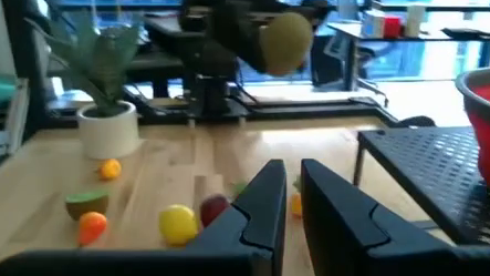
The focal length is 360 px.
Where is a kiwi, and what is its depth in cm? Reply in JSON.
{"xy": [87, 202], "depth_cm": 43.5}
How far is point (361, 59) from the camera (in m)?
3.272
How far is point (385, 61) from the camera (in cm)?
362.4
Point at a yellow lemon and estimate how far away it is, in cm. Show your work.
Pixel: (176, 216)
Edge pixels: (159, 225), (197, 225)
Size in the image = 197 - 159 = 38 px
Actual size ≈ 4.3 cm
Depth = focal length × actual size / size in the image = 360 × 4.3 / 38 = 40.7 cm
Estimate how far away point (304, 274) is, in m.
0.376
